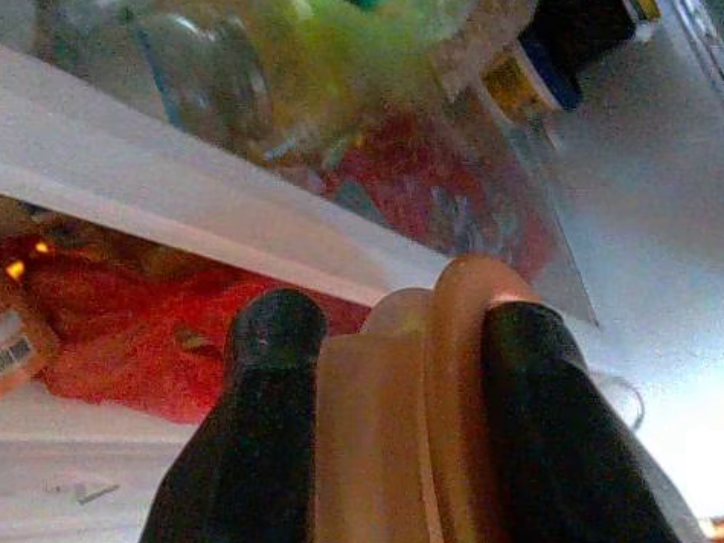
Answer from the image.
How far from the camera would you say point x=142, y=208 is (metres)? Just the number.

0.141

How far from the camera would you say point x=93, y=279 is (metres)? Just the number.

0.304

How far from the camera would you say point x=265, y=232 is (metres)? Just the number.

0.175

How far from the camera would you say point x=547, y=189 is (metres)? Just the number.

0.532

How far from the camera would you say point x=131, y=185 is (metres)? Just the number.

0.139

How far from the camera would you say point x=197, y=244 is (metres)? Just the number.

0.159

